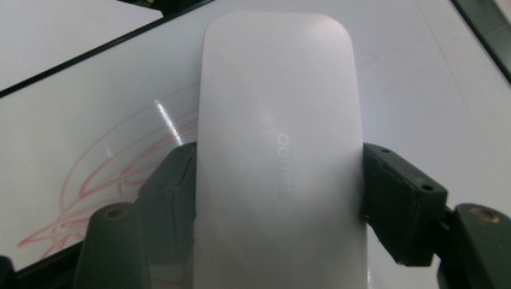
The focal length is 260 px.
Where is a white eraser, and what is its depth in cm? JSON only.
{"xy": [281, 229], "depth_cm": 8.5}
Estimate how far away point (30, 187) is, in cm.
11.7
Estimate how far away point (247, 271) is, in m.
0.08
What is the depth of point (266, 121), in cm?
9.2
